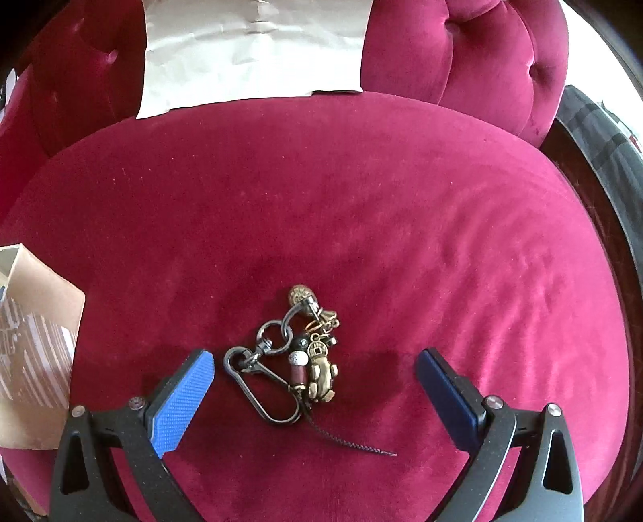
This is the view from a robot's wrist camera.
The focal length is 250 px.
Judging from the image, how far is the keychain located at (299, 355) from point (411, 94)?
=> About 0.365 meters.
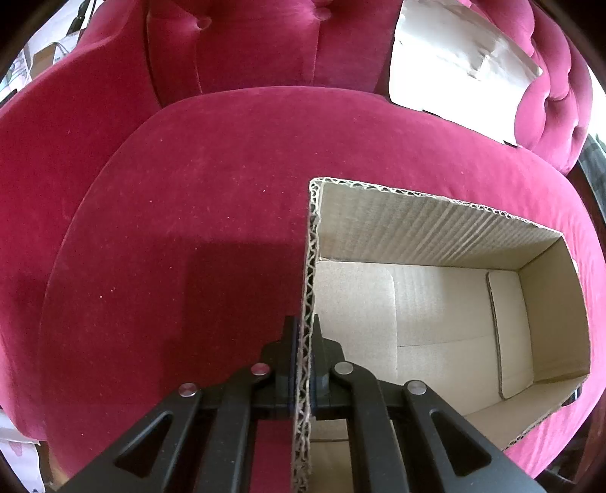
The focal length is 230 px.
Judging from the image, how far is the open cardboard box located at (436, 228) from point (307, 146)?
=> About 0.145 meters.
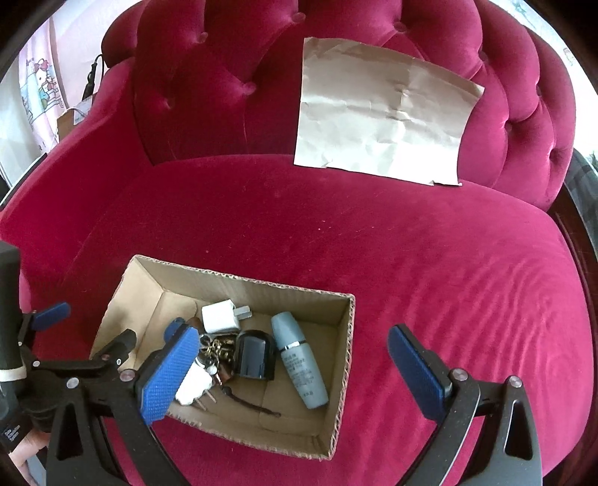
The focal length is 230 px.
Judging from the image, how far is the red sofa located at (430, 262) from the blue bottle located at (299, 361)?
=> About 0.194 meters.
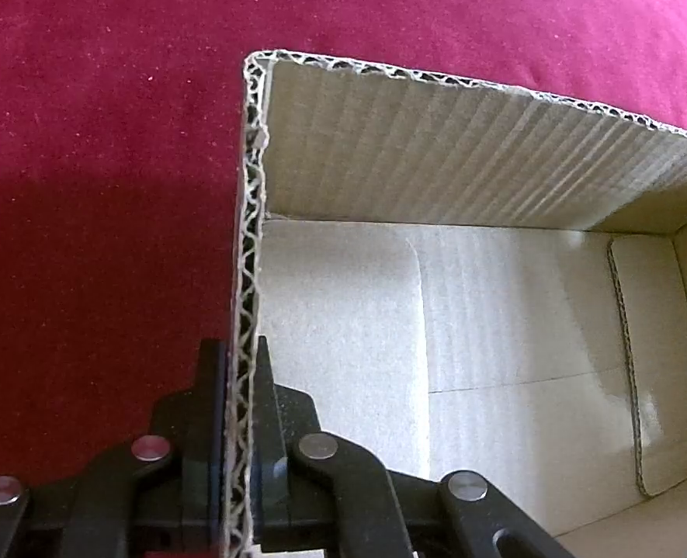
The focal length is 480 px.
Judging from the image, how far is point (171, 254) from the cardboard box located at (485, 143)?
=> About 0.128 meters.
